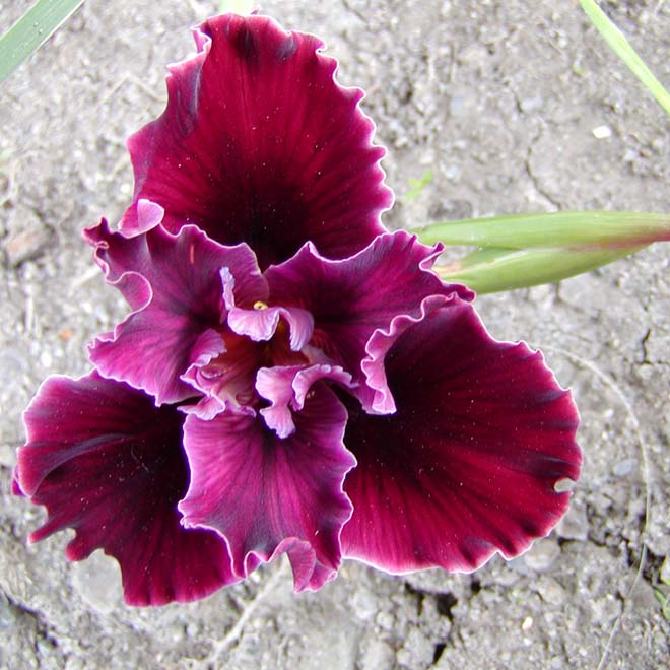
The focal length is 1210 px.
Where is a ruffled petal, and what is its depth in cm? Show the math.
Location: (458, 448)
Edge pixels: (427, 565), (472, 308)
Size in the image = sqrt((472 - 427)^2 + (565 - 308)^2) = 261 px
Real size: about 4.6 cm
Distance = focal length * real size / size in the image = 1210 * 4.6 / 261 = 21.3 cm
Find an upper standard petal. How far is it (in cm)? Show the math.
Location: (261, 146)
Edge pixels: (168, 77), (381, 231)
Size in the image = sqrt((381 - 168)^2 + (231 - 77)^2) = 263 px
Real size: about 4.6 cm
Distance = focal length * real size / size in the image = 1210 * 4.6 / 263 = 21.2 cm
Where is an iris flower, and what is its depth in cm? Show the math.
Location: (286, 355)
Edge pixels: (177, 67), (376, 566)
Size in the image = sqrt((376 - 177)^2 + (566 - 67)^2) = 537 px
Real size: about 9.4 cm
Distance = focal length * real size / size in the image = 1210 * 9.4 / 537 = 21.2 cm
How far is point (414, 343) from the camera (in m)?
0.212
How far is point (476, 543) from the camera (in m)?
0.217
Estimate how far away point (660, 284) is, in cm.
32.0
